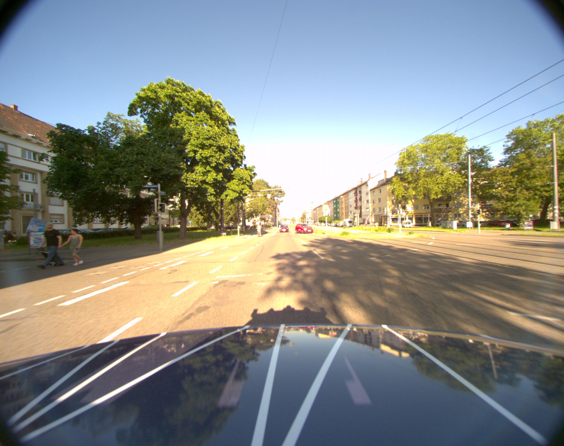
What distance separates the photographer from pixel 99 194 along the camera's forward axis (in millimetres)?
15646

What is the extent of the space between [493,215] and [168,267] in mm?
70851

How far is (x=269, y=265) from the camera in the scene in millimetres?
7704

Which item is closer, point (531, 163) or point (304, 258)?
point (304, 258)

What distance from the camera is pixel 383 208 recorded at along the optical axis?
196ft

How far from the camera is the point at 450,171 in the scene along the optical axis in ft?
137

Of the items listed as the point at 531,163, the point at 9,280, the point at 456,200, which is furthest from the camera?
the point at 456,200

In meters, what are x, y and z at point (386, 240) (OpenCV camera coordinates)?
(8.00, 1.22, 15.40)

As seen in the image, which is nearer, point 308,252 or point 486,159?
point 308,252

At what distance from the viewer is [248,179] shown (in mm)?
18763

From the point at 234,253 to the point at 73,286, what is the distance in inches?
251

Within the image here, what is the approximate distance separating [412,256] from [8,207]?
96.5 ft

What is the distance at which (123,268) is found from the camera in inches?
309

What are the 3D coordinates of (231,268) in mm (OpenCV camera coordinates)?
(-1958, 1616, 7482)

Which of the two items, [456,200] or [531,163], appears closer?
[531,163]

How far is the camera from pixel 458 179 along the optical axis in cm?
3908

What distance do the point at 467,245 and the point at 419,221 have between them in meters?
55.8

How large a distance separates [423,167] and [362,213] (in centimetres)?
3172

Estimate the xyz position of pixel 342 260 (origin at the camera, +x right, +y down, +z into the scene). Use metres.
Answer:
(2.48, 1.46, 8.23)

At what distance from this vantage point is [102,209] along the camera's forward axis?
54.5 feet

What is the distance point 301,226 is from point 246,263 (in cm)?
2090

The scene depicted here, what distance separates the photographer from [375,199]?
216 ft

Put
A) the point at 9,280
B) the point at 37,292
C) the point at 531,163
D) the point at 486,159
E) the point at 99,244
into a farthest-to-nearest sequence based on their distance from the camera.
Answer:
1. the point at 486,159
2. the point at 531,163
3. the point at 99,244
4. the point at 9,280
5. the point at 37,292
